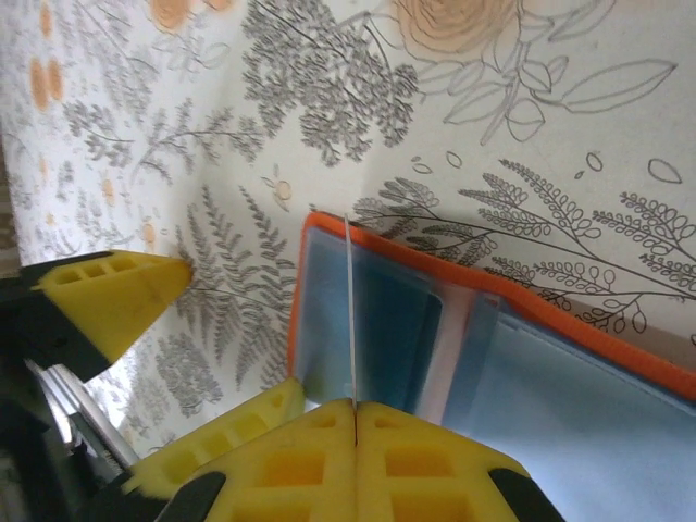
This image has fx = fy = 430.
Question: How far is the surface at x=269, y=32 from where the picture was taken? Report lengths in cm.
Answer: ~15.4 centimetres

Question: If you stretched a string from the surface at x=649, y=284 straight to the surface at x=514, y=260, how long would it be? Report lengths in cm.
Answer: ~3.0 centimetres

Question: How far away from the viewer does the surface at x=603, y=464 sit? Report lengths in cm.
Answer: ~9.9 centimetres

Question: dist the surface at x=631, y=70 to the surface at x=380, y=126? Report lengths in cm.
Answer: ~6.5 centimetres

Question: Would you say the surface at x=649, y=284 is behind the surface at x=380, y=126, depth-wise, from the camera's view? Write 1 for yes and 0 for no.
Answer: 0

Question: From this vantage point, how far off is the surface at x=312, y=276? Report lengths in cm.
Answer: ~15.2 centimetres

Question: Can you tell how far the surface at x=514, y=260 is from the camera? Report lengths in cm.
Answer: ~11.0 centimetres

